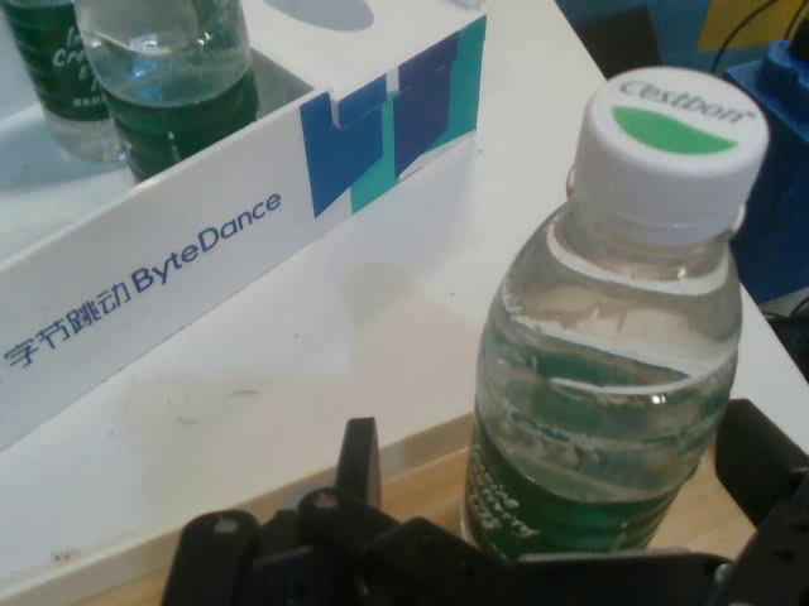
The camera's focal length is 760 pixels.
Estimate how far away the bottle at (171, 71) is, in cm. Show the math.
Actual span ~ 5.7 cm
Opposite edges: (103, 91), (249, 49)
Span in the image = sqrt((249 - 103)**2 + (91 - 49)**2) = 152 px
Distance from the camera = focal length * actual span / span in the image = 760 * 5.7 / 152 = 28.5 cm
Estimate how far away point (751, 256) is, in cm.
99.5
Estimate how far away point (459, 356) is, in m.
0.334
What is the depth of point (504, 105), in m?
0.453
